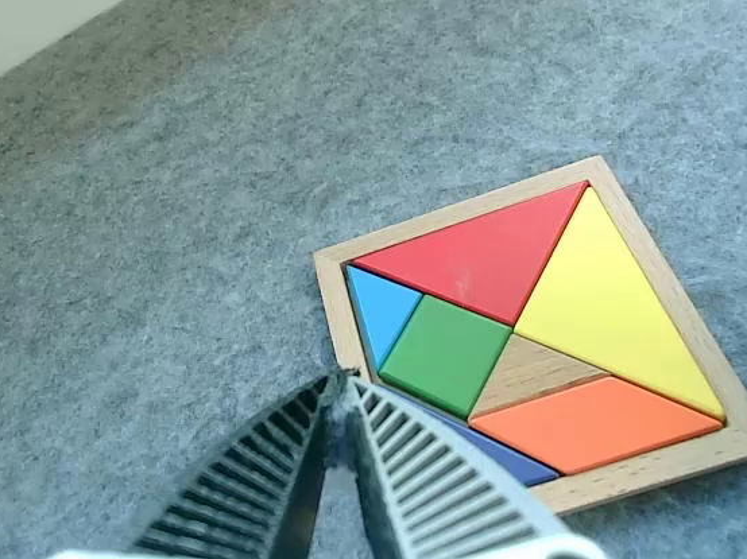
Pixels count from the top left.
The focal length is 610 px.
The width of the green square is 3 cm.
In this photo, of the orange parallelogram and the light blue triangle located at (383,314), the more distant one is the light blue triangle.
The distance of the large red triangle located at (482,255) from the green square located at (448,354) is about 4 cm.
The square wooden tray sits 24 cm from the camera.
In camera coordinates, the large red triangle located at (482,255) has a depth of 23 cm.
